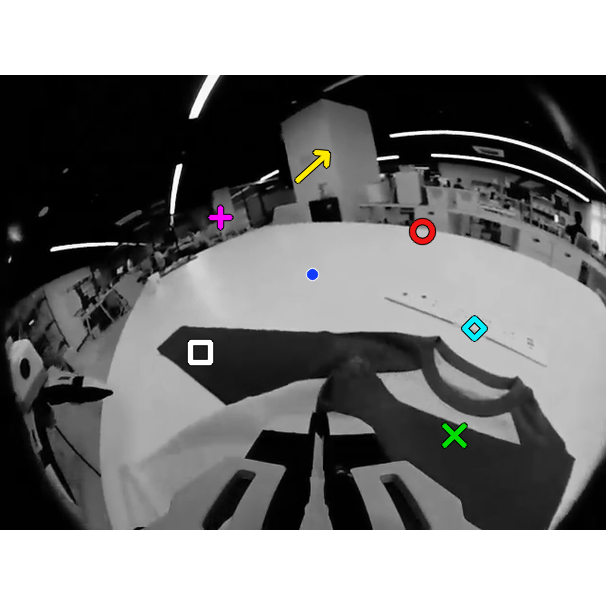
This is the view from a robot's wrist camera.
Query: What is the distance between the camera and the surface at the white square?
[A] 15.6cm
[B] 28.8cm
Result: [B] 28.8cm
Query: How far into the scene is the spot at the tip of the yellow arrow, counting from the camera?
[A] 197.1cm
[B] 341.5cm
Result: [A] 197.1cm
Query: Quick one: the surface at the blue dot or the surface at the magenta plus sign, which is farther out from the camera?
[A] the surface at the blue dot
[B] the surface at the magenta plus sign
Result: [B] the surface at the magenta plus sign
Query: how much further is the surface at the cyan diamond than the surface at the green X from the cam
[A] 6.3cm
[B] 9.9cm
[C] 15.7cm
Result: [B] 9.9cm
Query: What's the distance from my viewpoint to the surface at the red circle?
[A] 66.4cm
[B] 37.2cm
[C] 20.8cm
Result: [A] 66.4cm
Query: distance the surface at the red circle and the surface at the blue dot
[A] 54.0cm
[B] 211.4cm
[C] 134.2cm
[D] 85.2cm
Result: [A] 54.0cm
